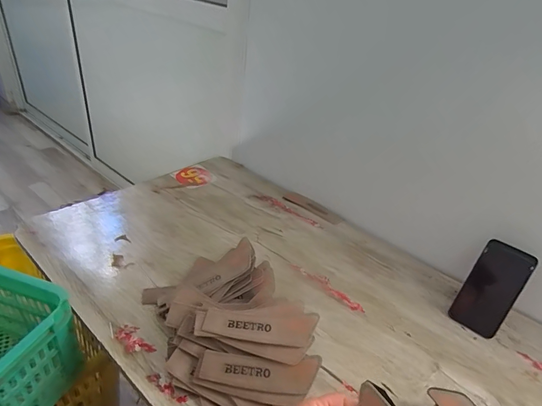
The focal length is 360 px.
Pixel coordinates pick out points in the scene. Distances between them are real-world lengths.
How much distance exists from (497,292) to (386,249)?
0.25 meters

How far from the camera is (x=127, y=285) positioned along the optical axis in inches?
26.06

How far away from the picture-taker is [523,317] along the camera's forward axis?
697 mm

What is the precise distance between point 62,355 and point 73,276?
0.14 meters

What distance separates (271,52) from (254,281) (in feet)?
3.32

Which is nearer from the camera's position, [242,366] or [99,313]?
[242,366]

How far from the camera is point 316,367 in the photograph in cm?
48.9

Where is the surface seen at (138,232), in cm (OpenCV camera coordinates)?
(-29.6, 6.7, 80.2)

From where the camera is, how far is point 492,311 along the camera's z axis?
65.2 cm

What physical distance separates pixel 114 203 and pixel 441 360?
2.550ft

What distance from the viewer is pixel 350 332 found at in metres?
0.63

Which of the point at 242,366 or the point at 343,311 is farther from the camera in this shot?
the point at 343,311

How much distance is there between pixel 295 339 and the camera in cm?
50.1

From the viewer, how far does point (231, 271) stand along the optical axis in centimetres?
61.3

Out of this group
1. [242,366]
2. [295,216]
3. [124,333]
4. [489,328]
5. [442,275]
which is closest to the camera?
[242,366]

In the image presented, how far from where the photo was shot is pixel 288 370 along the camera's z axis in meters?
0.49

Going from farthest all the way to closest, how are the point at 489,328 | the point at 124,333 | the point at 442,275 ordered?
the point at 442,275, the point at 489,328, the point at 124,333

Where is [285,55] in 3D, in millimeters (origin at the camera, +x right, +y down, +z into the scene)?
(53, -549, 1352)

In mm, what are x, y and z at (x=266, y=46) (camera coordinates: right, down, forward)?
(-15, -564, 1312)

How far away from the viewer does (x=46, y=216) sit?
2.606 ft

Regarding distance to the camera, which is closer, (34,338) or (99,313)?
(34,338)

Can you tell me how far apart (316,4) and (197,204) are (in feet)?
2.36

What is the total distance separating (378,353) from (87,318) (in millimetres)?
496
